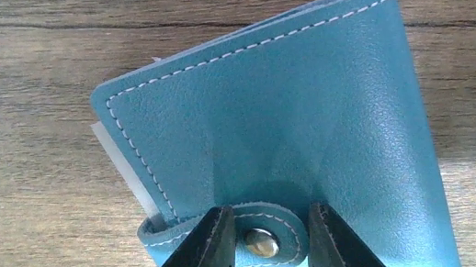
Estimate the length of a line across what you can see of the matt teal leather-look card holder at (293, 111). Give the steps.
True size ≈ 6.8 cm
Edges: (160, 212), (432, 143)
Apparent size = √((432 − 160)² + (212 − 143)²) = 281 px
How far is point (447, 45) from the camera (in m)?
0.094
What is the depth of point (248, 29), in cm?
7.8
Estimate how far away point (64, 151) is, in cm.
10.3
